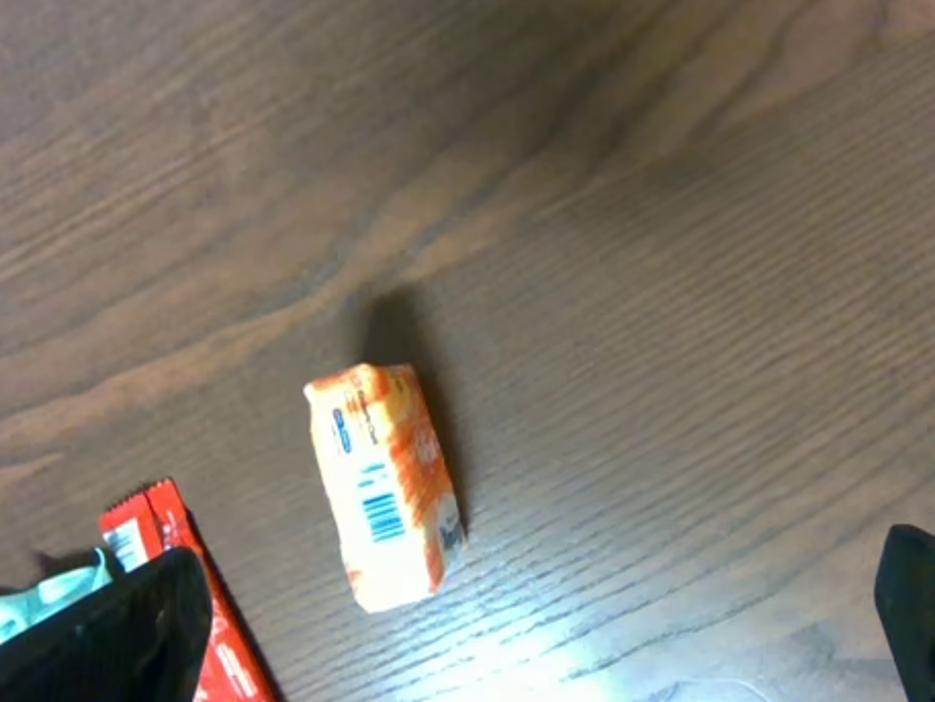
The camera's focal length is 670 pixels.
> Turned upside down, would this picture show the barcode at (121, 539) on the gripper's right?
yes
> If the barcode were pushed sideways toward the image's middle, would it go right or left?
right
